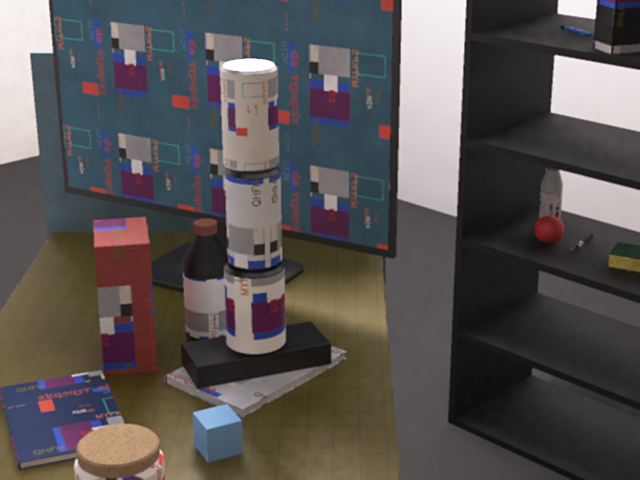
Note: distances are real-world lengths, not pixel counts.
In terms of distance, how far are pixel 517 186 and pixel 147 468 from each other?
164.6 centimetres

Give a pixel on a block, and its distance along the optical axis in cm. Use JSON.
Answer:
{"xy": [217, 433], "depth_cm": 126.1}

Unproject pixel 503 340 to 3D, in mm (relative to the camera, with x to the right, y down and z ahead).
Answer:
(401, 219, 2514)

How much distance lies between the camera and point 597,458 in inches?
97.58

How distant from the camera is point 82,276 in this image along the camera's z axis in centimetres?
176.0

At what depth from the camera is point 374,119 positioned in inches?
60.60

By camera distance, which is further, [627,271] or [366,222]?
[627,271]

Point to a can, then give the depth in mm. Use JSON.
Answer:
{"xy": [254, 219], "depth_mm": 1357}

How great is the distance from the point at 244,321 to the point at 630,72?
2242mm

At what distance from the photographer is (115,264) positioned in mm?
1406

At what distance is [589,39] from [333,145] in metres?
0.88

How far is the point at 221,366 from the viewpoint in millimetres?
1404

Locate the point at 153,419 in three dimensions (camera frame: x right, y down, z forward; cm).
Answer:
(-19.6, 21.1, 135.6)

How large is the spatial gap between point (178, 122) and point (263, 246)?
0.41 m

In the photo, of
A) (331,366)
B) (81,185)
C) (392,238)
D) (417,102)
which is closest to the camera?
(331,366)

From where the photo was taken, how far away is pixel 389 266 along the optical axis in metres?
3.53

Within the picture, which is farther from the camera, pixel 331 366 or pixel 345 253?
pixel 345 253

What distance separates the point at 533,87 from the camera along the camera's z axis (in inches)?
99.33

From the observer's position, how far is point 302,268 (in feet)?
5.79
